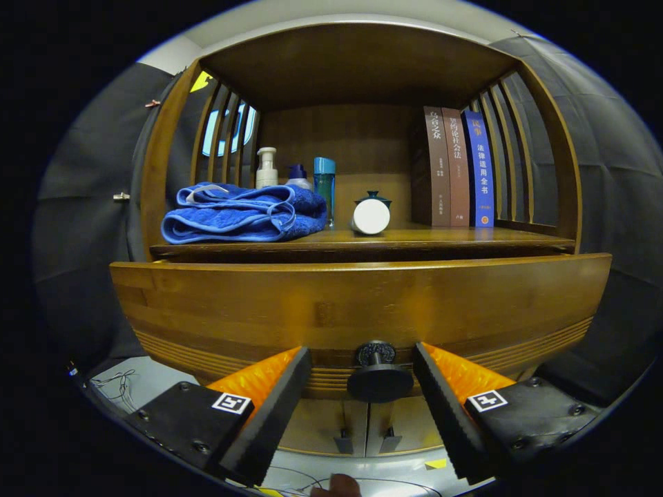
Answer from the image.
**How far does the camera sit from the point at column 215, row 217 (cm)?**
21.8 cm.

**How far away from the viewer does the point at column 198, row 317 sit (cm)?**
15.1 cm.

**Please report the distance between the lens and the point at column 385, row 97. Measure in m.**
0.434 m.

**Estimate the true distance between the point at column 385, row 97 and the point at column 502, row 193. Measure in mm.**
387 mm.

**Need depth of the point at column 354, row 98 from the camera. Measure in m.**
0.450 m.

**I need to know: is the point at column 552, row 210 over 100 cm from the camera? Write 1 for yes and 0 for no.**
0

